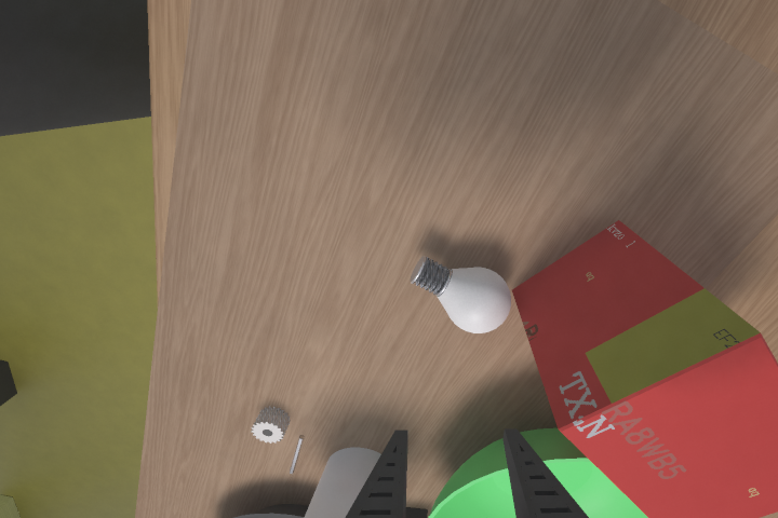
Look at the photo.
From the jaws, how far left or right is the gear @ (x=270, y=424)? left by 5 inches
From the jaws, how far left or right is the driver bit @ (x=296, y=453)? left by 5 inches
From the jaws, how far left or right is the bowl @ (x=498, y=488)? right by 2 inches
